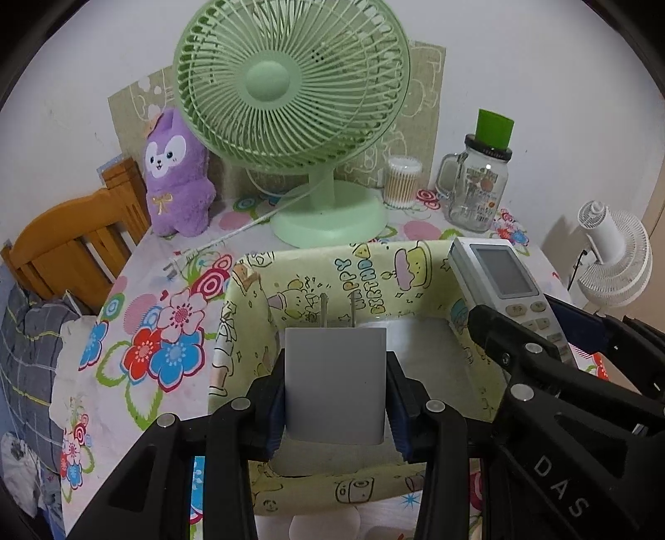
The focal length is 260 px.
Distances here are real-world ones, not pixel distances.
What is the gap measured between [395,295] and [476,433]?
15.3 cm

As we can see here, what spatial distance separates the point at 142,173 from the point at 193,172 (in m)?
0.183

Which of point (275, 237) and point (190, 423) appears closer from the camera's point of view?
point (190, 423)

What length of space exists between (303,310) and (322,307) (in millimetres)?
16

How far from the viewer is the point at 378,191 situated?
16.63 inches

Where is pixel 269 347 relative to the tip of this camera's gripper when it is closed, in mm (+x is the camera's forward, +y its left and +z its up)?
(72, 53, -13)

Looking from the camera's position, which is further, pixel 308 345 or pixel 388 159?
pixel 388 159

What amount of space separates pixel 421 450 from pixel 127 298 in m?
0.392

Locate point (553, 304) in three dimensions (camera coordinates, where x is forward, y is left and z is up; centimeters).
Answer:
(10.4, -12.2, -0.8)

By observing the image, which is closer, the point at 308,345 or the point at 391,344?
the point at 308,345

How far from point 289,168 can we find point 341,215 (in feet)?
0.394

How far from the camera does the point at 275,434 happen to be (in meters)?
0.073

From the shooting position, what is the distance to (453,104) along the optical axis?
1.047 feet

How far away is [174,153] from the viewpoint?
0.922 ft

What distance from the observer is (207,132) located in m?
0.193

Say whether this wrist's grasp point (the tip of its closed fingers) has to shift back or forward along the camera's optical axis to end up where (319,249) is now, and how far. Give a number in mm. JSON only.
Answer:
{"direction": "forward", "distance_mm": 44}

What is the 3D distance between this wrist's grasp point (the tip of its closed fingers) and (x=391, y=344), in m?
0.104

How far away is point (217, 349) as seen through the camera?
0.408ft

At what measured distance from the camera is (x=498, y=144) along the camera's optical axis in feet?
0.805

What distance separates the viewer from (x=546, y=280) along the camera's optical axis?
28.3 centimetres

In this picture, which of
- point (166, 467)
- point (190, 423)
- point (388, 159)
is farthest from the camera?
point (388, 159)

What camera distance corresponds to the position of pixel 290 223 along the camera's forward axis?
33.6cm

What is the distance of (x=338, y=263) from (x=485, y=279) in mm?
101

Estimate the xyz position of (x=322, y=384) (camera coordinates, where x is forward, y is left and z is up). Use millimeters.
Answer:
(87, 4, -34)

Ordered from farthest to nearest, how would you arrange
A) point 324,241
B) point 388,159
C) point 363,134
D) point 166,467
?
point 388,159, point 324,241, point 363,134, point 166,467

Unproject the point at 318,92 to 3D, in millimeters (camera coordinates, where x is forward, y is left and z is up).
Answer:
(150, 12, 148)

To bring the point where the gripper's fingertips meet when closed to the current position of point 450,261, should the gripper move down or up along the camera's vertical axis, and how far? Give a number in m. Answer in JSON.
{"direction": "up", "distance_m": 0.052}
